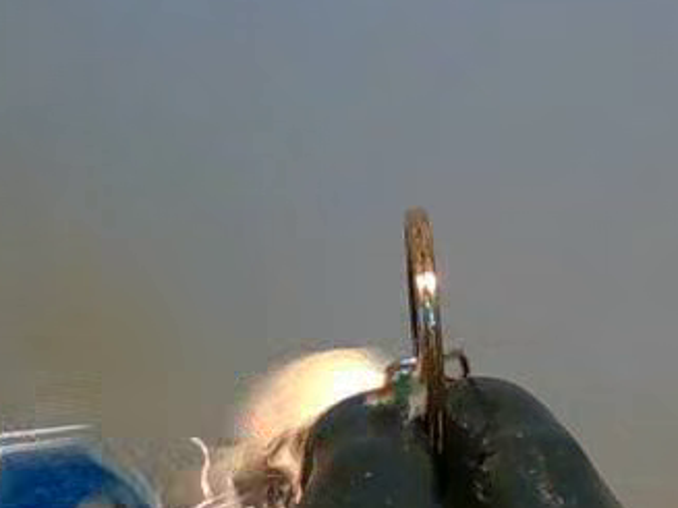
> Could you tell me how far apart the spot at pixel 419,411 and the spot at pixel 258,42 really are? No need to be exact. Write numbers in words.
twenty-five centimetres
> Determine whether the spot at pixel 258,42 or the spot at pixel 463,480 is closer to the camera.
the spot at pixel 463,480
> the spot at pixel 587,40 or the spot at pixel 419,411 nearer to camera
the spot at pixel 419,411
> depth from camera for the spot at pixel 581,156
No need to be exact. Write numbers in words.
twenty-nine centimetres
